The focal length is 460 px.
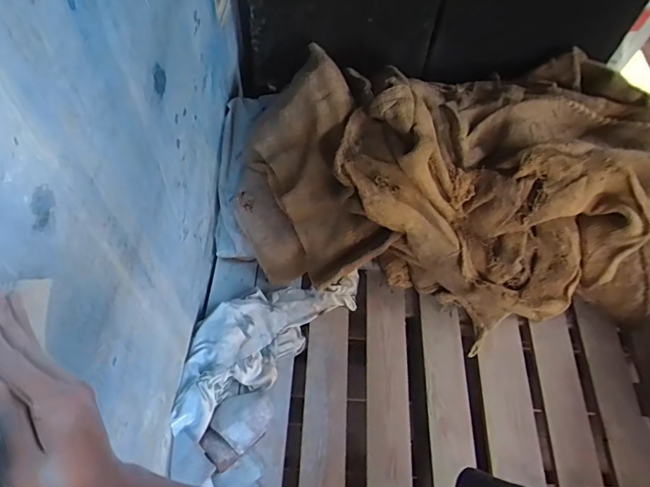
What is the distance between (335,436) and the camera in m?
0.850

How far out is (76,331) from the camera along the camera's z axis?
46.4cm

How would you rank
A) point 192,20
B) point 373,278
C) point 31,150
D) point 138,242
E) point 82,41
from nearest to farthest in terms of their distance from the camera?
point 31,150 → point 82,41 → point 138,242 → point 192,20 → point 373,278

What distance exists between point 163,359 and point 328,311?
0.349 m

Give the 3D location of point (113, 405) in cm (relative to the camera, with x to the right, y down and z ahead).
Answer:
(-25.6, 19.6, 56.4)

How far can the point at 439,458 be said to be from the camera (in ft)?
2.733

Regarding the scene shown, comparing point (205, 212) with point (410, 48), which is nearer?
point (205, 212)

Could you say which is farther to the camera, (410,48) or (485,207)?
(410,48)

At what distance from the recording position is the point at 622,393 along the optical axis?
943mm

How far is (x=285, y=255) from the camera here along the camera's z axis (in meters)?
0.956

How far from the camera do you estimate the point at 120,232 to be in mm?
546

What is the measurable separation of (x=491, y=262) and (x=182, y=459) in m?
0.658

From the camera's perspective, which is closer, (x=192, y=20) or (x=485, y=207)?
(x=192, y=20)

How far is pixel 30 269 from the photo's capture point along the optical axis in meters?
0.384

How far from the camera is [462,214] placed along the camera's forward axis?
2.887ft

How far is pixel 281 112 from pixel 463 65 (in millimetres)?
439

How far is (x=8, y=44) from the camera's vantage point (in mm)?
342

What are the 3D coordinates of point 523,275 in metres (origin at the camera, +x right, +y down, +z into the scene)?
(0.381, 0.061, 0.887)

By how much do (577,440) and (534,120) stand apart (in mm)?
625

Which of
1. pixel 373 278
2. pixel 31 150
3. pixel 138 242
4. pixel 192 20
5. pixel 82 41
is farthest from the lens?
pixel 373 278

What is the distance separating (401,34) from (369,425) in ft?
2.651

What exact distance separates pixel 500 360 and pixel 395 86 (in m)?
0.579

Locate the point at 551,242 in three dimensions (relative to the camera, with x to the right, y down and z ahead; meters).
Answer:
(0.422, -0.002, 0.860)
